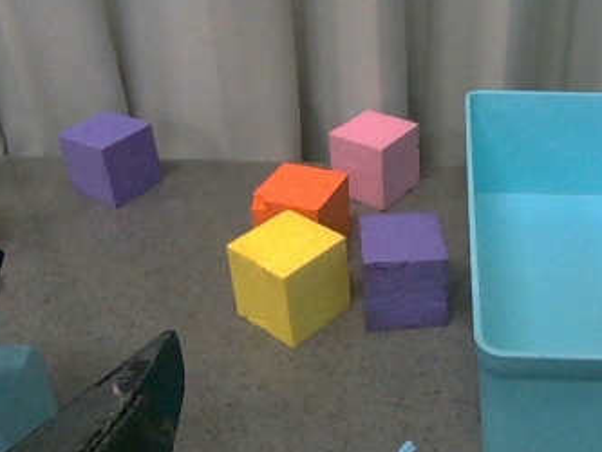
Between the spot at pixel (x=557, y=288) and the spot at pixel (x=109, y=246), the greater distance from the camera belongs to the spot at pixel (x=109, y=246).
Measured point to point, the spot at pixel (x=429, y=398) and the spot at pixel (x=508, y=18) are 36.9cm apart.
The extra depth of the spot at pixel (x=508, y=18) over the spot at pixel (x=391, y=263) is 15.9cm.
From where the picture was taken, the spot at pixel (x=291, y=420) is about 45.4cm away.
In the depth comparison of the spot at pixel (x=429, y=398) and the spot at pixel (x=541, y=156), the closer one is the spot at pixel (x=429, y=398).
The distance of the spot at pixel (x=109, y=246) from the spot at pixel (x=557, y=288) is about 37.1cm.
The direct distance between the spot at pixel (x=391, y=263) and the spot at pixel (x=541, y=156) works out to 23.2cm.
